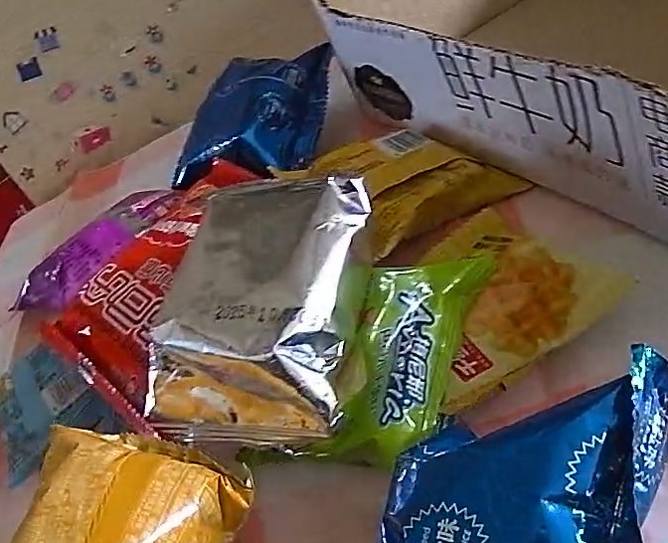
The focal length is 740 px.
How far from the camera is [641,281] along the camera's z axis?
0.223 m

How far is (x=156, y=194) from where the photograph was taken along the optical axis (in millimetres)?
346

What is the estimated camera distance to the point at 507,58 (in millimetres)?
230

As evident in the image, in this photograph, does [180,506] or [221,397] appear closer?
[180,506]

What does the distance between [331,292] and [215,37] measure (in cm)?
31.4

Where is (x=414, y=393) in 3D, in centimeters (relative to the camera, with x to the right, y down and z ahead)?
(2.2, 3.3, 19.8)

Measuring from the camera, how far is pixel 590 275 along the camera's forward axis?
0.699 ft

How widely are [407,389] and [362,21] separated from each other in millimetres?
168

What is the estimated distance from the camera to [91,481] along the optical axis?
0.627 feet

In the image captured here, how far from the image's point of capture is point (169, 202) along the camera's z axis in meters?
0.335

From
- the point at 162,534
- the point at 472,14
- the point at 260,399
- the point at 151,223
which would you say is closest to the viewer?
the point at 162,534

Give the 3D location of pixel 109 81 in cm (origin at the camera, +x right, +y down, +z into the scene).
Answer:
(-15.4, -13.2, 47.7)

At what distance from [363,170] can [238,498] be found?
0.137m

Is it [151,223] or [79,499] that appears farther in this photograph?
[151,223]

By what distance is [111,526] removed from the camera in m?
0.182

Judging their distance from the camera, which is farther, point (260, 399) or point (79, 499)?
point (260, 399)

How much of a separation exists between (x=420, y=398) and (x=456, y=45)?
127 millimetres

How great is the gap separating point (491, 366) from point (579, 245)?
0.217 ft

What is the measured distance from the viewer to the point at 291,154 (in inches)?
13.43

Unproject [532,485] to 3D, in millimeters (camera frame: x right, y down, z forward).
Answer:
(33, 36, 118)

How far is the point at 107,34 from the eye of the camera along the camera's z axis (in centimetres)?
45.4

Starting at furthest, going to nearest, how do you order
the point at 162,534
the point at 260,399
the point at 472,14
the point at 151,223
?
the point at 472,14
the point at 151,223
the point at 260,399
the point at 162,534

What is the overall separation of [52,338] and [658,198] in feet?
0.742
